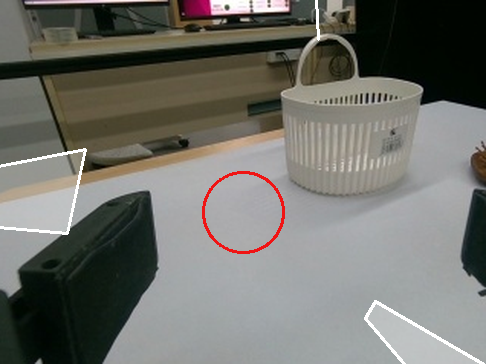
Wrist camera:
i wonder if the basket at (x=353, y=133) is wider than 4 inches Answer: yep
